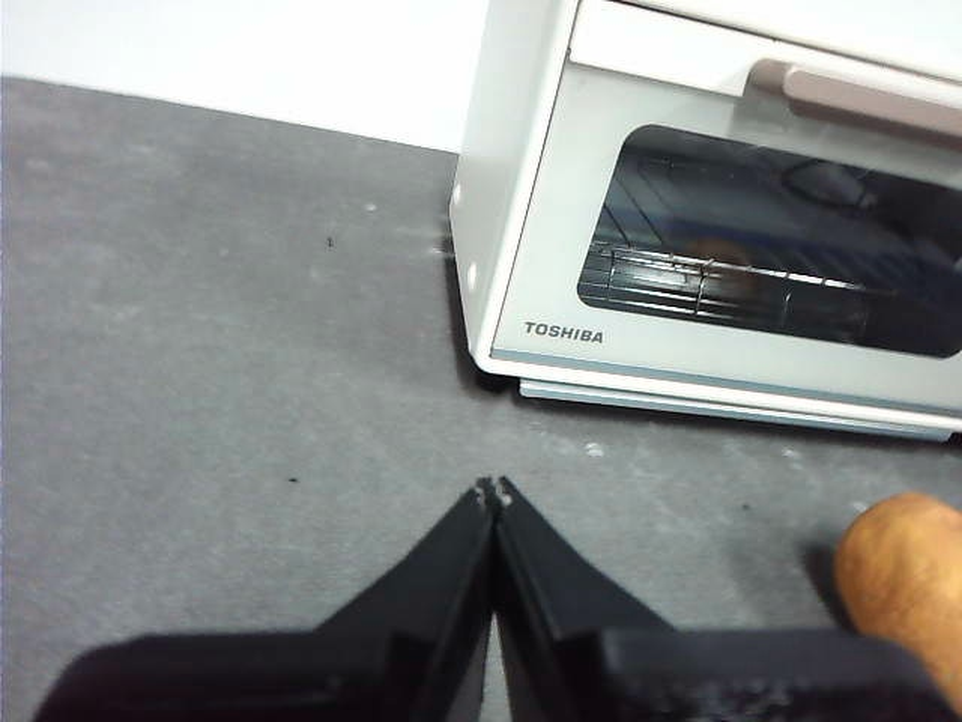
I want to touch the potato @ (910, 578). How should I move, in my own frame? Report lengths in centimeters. Right by 15.6 centimeters, down by 9.6 centimeters, forward by 10.9 centimeters.
